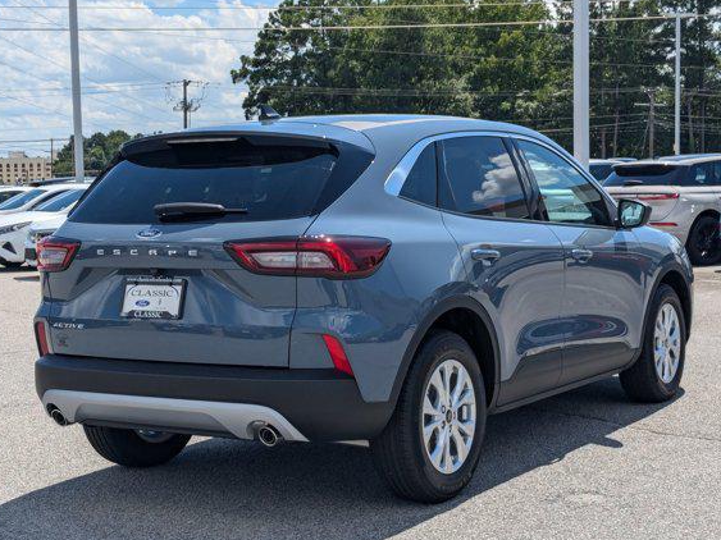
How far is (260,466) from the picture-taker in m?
5.89

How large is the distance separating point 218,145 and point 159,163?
325 mm

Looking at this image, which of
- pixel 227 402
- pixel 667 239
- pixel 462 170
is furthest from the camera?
pixel 667 239

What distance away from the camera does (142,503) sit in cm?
527

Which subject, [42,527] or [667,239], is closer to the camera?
[42,527]

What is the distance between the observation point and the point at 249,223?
4691 millimetres

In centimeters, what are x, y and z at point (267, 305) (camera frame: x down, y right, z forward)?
(14, -37, 462)

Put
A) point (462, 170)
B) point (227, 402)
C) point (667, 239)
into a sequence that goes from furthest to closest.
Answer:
point (667, 239)
point (462, 170)
point (227, 402)

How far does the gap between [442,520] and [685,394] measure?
328 cm

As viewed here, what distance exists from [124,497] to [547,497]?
1.94m

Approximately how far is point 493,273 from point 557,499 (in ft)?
3.52

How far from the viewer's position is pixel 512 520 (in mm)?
4834

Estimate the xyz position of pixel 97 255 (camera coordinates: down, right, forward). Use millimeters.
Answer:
(-63, -1129, 4995)

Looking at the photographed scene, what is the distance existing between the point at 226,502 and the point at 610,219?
9.58 feet

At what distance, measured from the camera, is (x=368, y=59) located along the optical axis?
7839 centimetres

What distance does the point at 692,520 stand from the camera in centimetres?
478

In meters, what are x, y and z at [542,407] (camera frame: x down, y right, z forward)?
(0.87, 1.15, 7.29)

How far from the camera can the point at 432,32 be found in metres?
78.0

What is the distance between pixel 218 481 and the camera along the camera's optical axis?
5612mm

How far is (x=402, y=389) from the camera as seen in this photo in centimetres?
486

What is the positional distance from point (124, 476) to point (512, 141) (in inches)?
103

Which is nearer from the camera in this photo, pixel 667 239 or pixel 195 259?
pixel 195 259

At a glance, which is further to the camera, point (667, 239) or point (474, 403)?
point (667, 239)
